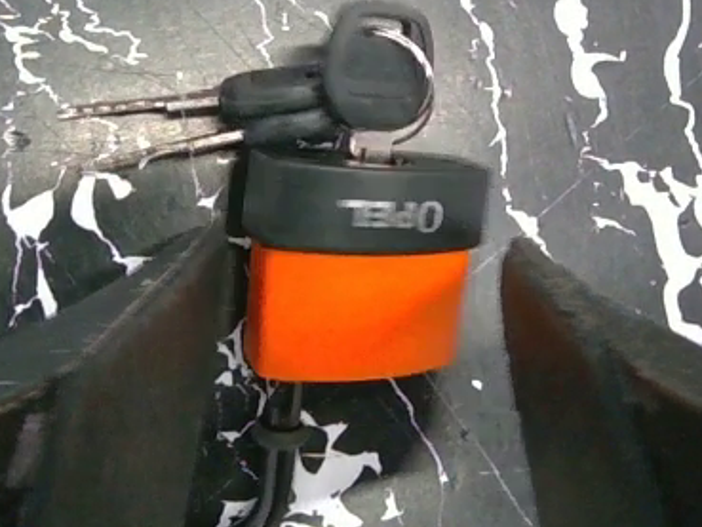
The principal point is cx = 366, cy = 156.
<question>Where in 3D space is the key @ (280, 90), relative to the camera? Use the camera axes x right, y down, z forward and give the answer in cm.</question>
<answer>(-1.7, -1.3, 14.5)</answer>
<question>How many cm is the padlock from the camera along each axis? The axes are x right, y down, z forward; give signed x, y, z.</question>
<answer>(-0.1, 1.6, 13.5)</answer>
